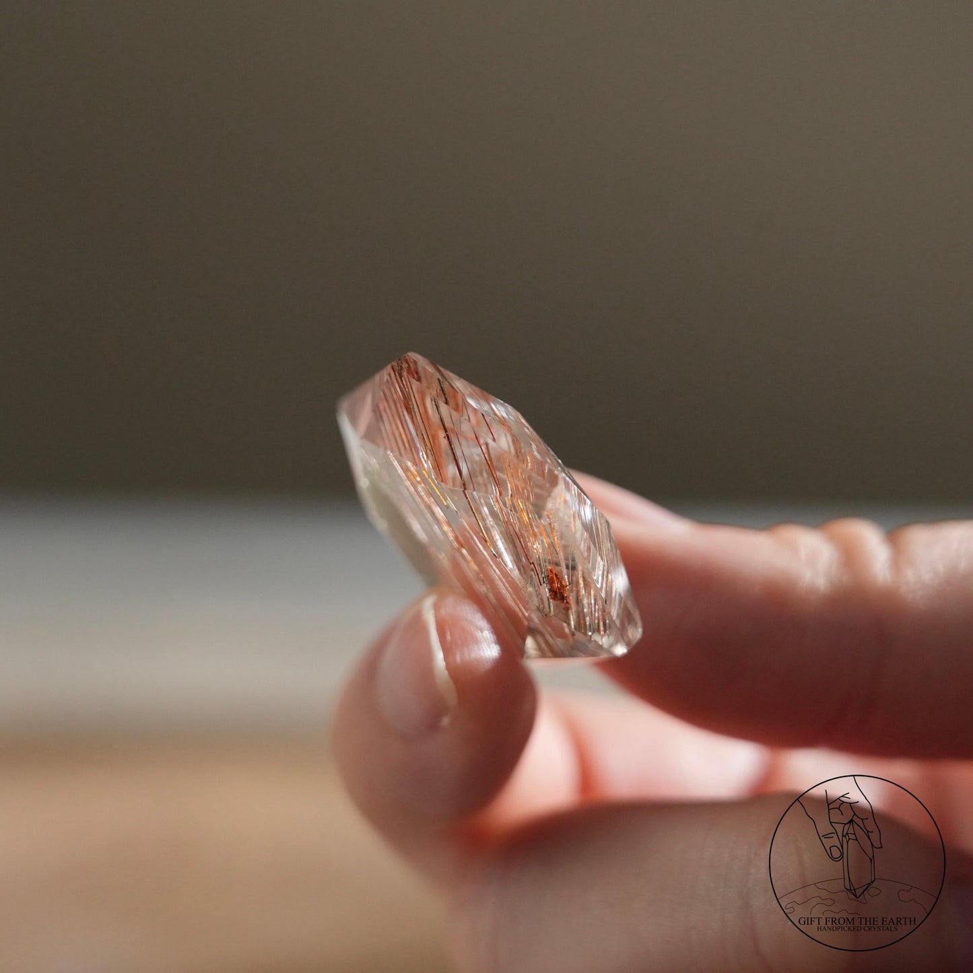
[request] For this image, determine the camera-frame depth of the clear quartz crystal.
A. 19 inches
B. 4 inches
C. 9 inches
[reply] B
